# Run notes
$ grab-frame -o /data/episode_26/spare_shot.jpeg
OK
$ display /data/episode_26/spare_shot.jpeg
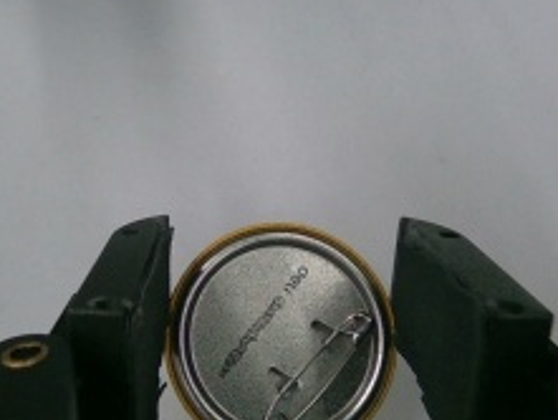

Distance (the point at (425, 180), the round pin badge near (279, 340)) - 3.6 in
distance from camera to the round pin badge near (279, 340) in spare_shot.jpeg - 3.4 in
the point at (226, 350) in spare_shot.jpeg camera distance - 3.4 in
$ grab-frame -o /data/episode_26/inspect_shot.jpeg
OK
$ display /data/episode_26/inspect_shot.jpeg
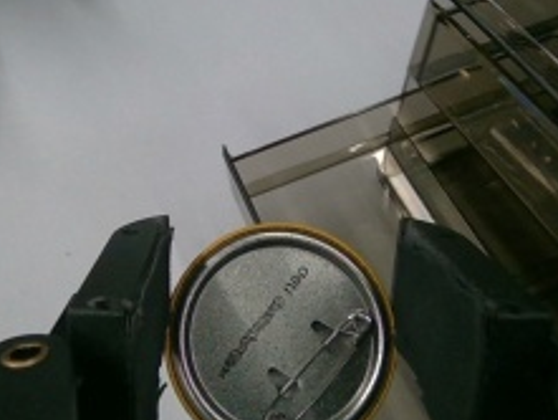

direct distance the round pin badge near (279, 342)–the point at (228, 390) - 0.4 in
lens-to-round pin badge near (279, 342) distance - 3.4 in
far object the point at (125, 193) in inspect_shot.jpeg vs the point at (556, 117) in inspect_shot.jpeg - The point at (125, 193) in inspect_shot.jpeg
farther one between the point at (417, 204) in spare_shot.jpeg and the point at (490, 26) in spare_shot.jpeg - The point at (490, 26) in spare_shot.jpeg
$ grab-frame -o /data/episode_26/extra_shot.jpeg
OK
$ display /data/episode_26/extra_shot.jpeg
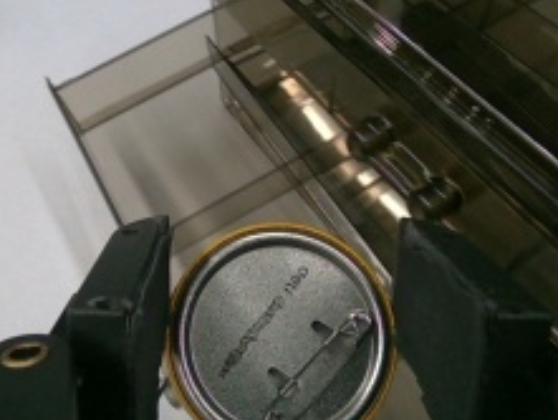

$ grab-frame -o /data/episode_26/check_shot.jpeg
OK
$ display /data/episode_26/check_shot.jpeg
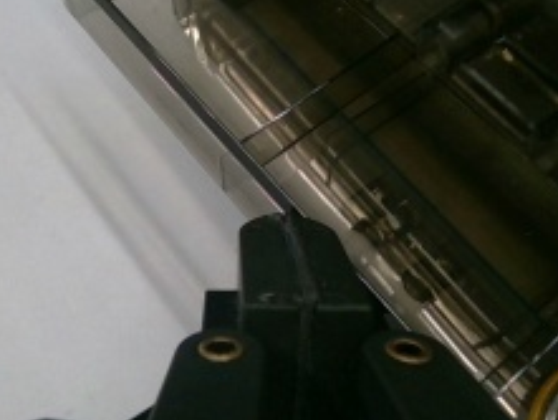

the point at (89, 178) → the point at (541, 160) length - 5.3 in
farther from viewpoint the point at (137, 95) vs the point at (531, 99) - The point at (137, 95)
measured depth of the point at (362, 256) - 6.7 in
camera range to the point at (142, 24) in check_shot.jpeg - 8.0 in
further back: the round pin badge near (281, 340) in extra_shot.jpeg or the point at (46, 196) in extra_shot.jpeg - The point at (46, 196) in extra_shot.jpeg
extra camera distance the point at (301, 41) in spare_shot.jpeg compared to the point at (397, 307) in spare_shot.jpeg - 3.5 in
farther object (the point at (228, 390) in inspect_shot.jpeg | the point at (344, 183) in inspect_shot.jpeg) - The point at (344, 183) in inspect_shot.jpeg
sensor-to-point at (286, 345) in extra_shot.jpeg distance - 3.4 in
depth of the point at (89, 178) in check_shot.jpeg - 6.9 in
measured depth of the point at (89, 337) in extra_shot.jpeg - 2.6 in
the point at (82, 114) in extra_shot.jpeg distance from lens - 8.6 in
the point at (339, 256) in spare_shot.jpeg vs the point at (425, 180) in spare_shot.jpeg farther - The point at (425, 180) in spare_shot.jpeg
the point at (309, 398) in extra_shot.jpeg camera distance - 3.3 in
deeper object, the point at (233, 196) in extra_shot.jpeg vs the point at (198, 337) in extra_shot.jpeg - The point at (233, 196) in extra_shot.jpeg
